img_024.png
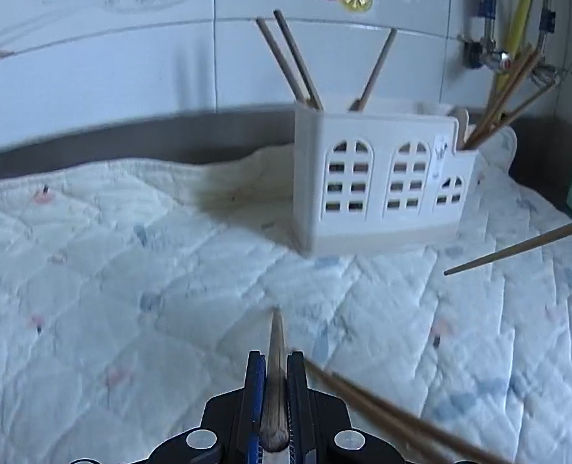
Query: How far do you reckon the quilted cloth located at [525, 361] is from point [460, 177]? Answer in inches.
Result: 8
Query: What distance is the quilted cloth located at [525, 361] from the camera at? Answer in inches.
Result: 10
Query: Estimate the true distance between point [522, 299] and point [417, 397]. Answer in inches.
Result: 7
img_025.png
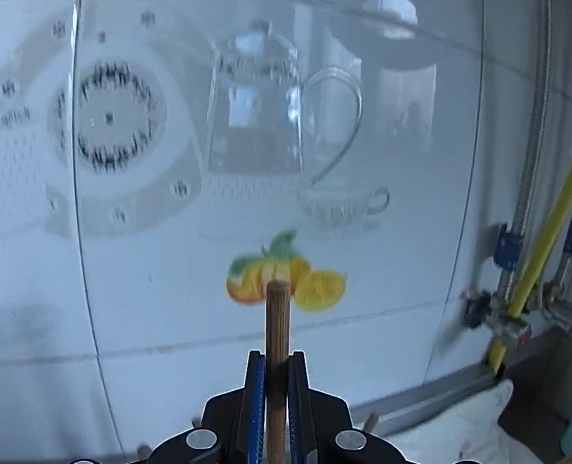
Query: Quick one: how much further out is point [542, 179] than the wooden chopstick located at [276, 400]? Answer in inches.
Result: 11
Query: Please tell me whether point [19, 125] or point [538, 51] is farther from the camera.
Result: point [538, 51]
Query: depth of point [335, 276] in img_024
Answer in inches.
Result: 14
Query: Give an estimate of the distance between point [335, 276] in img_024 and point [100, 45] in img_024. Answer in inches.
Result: 14
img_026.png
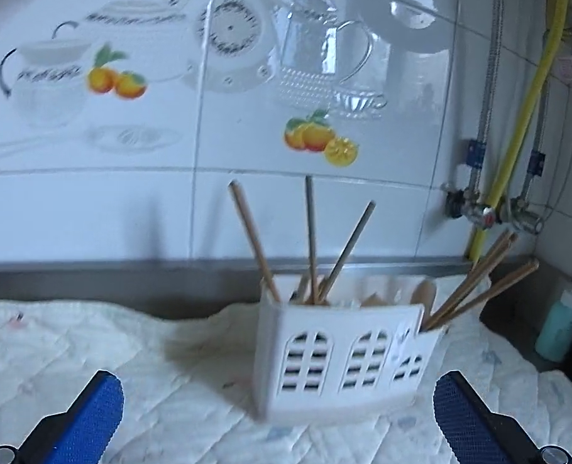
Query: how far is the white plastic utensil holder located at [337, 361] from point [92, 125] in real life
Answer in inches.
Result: 14
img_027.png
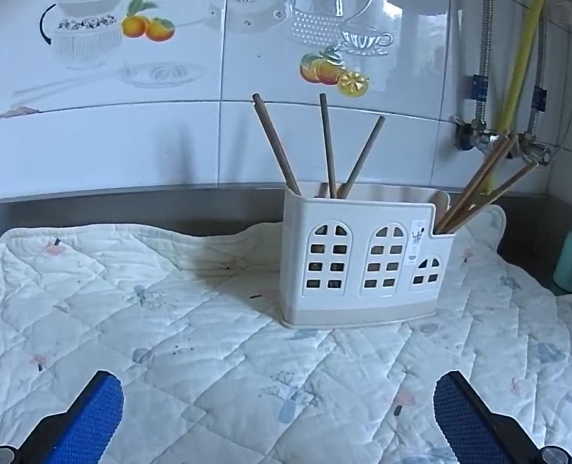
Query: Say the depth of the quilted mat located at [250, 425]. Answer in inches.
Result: 11
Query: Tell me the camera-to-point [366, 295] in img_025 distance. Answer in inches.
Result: 13
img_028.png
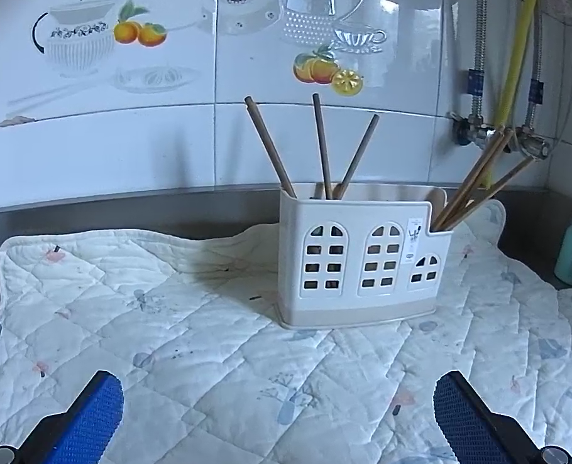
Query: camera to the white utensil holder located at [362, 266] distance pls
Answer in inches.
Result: 15
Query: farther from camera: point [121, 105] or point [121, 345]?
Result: point [121, 105]
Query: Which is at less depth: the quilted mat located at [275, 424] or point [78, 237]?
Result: quilted mat located at [275, 424]
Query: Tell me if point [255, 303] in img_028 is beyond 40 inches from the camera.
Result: nope
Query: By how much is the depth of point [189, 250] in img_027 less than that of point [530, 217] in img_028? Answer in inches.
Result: 7
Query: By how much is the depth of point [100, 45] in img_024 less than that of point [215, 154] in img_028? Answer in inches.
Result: 5
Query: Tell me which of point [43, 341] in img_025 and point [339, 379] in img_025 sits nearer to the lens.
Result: point [43, 341] in img_025
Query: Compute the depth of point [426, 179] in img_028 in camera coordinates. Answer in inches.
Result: 23
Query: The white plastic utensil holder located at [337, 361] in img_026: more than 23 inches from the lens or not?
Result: nope
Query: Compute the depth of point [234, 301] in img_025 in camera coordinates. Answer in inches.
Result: 11
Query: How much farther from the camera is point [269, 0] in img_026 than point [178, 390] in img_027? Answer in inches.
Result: 3
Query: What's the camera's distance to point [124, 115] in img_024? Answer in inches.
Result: 16
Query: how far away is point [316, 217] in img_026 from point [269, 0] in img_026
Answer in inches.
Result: 11
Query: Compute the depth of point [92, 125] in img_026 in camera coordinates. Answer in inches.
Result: 14
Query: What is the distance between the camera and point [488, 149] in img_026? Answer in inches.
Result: 22
